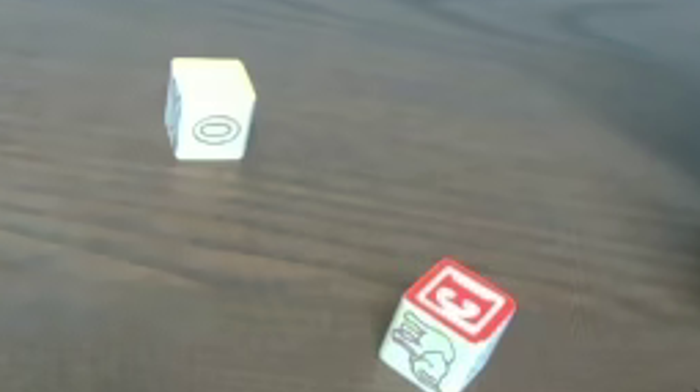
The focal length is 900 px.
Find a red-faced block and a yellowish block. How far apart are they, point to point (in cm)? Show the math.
Red-faced block: pixel (448, 330), depth ≈ 28.3 cm
Yellowish block: pixel (215, 105), depth ≈ 35.6 cm
Difference across the image ≈ 11.6 cm
Depth difference = 35.6 - 28.3 = 7.3 cm
Straight-line distance = √(difference across the image² + depth difference²) = √(11.6² + 7.3²) = 13.7 cm
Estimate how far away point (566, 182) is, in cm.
40.4
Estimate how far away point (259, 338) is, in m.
0.309
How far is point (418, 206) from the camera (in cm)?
37.4
